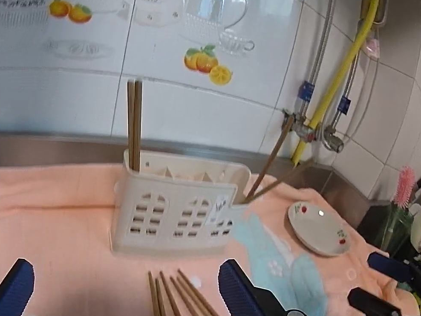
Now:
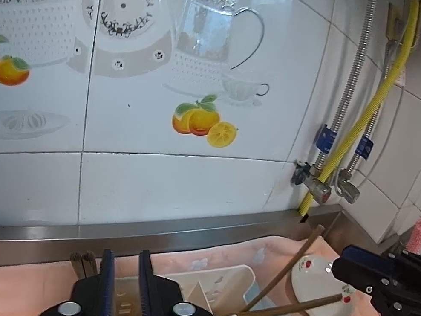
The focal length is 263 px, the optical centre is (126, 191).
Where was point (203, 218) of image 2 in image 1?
[208, 147]
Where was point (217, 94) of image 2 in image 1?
[215, 44]
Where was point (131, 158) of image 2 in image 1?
[155, 84]
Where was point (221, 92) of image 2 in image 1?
[218, 44]
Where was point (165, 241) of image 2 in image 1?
hidden
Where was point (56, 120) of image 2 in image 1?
[105, 50]
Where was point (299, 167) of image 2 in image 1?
[287, 116]
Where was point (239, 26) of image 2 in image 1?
[229, 0]
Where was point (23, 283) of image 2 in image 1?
[61, 181]
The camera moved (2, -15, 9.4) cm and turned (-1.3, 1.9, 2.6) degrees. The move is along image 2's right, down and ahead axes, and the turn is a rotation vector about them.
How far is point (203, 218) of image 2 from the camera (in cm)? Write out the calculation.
In image 1: (208, 147)
Lens distortion: too large to triangulate
Estimated depth: about 40.7 cm
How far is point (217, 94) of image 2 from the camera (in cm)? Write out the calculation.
In image 1: (215, 44)
Lens distortion: too large to triangulate
Estimated depth: about 28.6 cm
